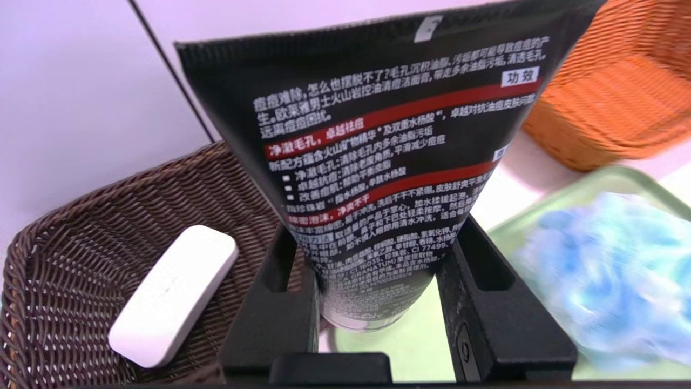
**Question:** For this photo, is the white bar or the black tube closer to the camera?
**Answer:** the black tube

